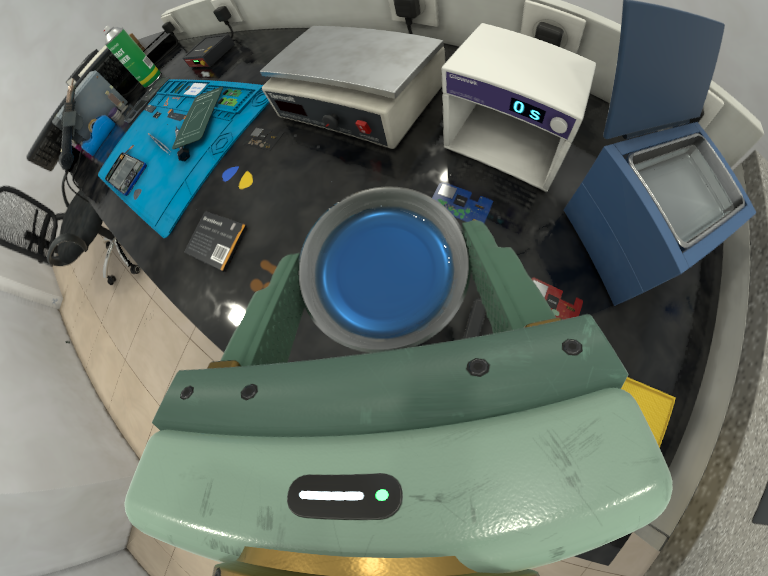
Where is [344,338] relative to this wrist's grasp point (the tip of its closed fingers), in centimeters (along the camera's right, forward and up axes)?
(-1.6, -1.9, -3.8)

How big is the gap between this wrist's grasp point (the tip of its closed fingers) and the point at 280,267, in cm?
4.9

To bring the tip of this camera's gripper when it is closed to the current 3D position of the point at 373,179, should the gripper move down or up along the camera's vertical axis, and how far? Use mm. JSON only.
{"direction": "up", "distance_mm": 108}

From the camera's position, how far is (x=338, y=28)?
32.9cm

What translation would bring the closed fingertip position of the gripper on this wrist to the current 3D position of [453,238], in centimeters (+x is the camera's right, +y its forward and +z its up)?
(3.3, -1.1, 0.7)

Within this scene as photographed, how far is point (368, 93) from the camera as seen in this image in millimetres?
299

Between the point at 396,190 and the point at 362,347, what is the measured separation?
76mm

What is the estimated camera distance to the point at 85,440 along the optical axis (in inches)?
35.69

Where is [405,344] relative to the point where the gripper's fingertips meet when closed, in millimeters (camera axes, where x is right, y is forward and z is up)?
(10, -24, -40)

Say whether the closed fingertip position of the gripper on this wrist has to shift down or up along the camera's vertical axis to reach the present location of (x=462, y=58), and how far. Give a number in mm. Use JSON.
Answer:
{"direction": "up", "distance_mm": 193}

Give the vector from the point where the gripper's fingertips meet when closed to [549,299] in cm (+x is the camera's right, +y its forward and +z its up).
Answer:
(16.1, 12.4, -2.7)

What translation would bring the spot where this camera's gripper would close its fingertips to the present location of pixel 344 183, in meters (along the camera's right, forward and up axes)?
(-0.045, 0.199, 0.106)

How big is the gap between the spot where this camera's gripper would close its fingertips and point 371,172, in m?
0.230

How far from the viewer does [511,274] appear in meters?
0.100

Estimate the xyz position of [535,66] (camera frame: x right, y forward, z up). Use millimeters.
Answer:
(139, 214, 203)

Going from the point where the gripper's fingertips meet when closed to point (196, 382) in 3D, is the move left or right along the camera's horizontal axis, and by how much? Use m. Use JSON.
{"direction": "left", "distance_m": 0.049}

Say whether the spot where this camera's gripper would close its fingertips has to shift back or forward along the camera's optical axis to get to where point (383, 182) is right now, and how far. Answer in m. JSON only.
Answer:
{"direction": "forward", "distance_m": 0.190}

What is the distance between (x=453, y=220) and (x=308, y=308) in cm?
7.7

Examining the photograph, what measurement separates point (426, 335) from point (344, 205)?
2.95 inches

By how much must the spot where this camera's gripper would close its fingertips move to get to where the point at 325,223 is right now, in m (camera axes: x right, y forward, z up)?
(-0.028, 0.000, 0.016)
